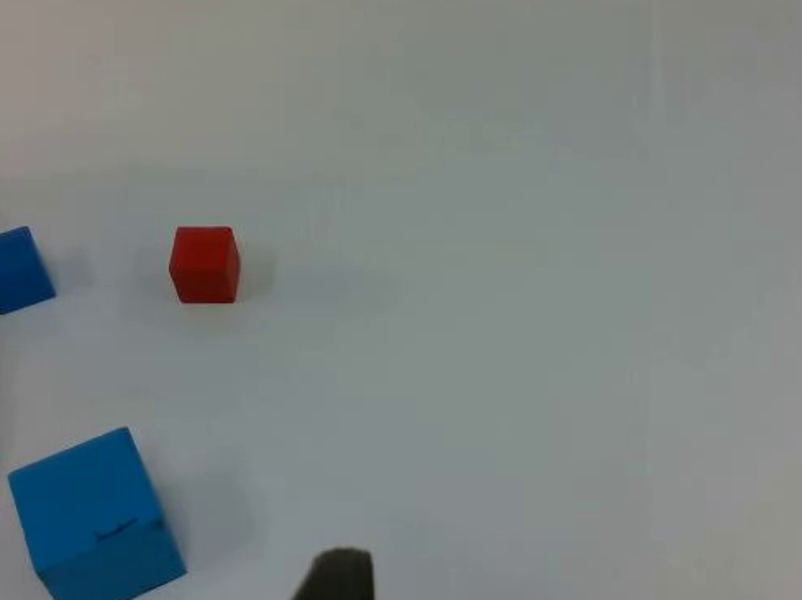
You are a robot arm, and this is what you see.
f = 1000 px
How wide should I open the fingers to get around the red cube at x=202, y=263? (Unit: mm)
36
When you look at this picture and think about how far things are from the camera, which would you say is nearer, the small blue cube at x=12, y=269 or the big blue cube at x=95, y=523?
big blue cube
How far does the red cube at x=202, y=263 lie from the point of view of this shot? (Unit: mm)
503
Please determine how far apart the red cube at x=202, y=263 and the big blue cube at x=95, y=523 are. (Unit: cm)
16.2
